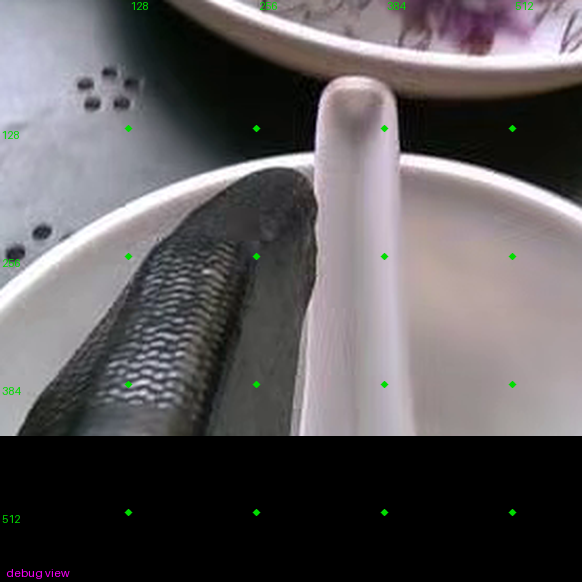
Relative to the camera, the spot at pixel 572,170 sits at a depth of 21.4 cm.
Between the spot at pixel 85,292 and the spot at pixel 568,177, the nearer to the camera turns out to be the spot at pixel 85,292.
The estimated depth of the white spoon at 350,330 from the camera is 14.3 cm.
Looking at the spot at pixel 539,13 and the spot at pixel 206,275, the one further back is the spot at pixel 539,13.
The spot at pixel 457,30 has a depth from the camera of 23.6 cm.
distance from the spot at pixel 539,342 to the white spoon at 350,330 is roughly 4.3 cm
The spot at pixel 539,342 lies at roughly 16.2 cm from the camera.
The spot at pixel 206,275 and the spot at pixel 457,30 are 18.1 cm apart.
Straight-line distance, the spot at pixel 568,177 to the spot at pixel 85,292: 12.7 cm.
